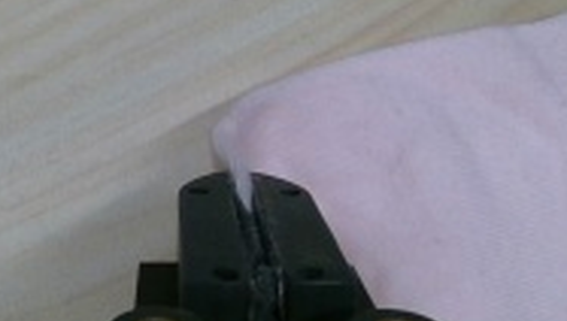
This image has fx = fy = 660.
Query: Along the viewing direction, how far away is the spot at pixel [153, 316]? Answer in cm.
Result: 7.2 centimetres
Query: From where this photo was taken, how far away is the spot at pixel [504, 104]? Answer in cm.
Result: 14.8 centimetres
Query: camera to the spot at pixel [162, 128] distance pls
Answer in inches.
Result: 5.1 inches
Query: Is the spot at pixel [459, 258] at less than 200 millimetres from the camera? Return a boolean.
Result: true
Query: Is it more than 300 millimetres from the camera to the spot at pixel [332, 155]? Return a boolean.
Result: false
